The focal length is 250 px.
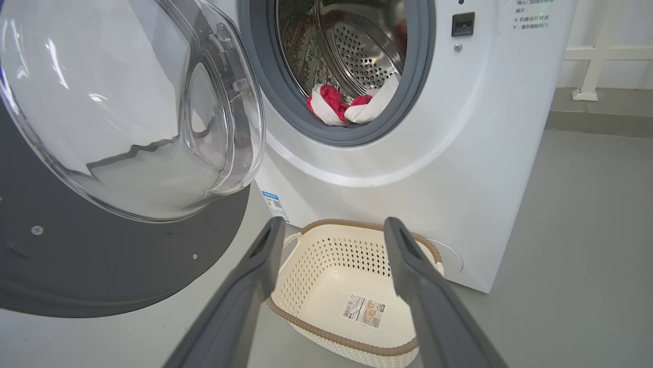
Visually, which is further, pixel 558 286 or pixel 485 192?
pixel 558 286

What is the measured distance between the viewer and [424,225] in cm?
45.5

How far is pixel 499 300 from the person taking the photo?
0.487 metres

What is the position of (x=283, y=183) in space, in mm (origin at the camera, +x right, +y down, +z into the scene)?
(-104, -54, 629)

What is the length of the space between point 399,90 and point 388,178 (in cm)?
14.7

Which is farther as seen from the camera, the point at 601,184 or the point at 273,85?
the point at 601,184

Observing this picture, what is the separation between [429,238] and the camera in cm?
46.8

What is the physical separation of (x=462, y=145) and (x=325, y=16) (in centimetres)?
61.5

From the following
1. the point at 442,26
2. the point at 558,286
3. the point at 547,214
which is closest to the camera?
the point at 442,26

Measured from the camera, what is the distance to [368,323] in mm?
507

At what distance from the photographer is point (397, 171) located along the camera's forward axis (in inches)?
16.82

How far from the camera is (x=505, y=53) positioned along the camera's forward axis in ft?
0.804

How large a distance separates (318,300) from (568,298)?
0.496 metres

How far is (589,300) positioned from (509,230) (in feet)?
0.905

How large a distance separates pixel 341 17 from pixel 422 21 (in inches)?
19.80

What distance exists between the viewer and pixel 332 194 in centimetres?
54.8

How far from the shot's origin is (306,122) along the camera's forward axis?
1.634 ft

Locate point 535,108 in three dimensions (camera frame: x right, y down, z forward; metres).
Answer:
(0.223, -0.103, 0.259)

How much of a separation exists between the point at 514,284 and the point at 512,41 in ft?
1.532

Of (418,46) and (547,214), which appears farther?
(547,214)

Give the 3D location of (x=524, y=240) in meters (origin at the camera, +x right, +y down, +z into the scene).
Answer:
(0.464, 0.084, 0.573)

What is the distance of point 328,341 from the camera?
0.396m

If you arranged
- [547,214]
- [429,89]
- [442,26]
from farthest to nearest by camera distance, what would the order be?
[547,214], [429,89], [442,26]
